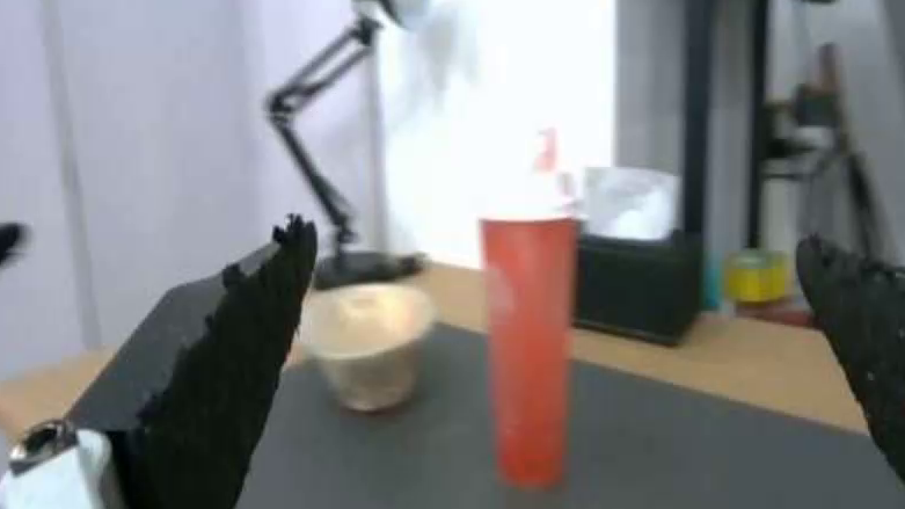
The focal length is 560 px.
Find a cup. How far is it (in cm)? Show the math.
Pixel: (527, 251)
Edges: (489, 354), (568, 349)
Apparent size = √((568 - 489)² + (354 - 349)²) = 79 px
Real size ≈ 6.4 cm
Depth = focal length · real size / apparent size = 560 · 6.4 / 79 = 45.4 cm
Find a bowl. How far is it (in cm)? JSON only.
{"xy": [365, 332], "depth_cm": 68.6}
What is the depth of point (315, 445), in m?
0.542
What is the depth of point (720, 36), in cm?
111.1
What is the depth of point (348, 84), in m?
1.175
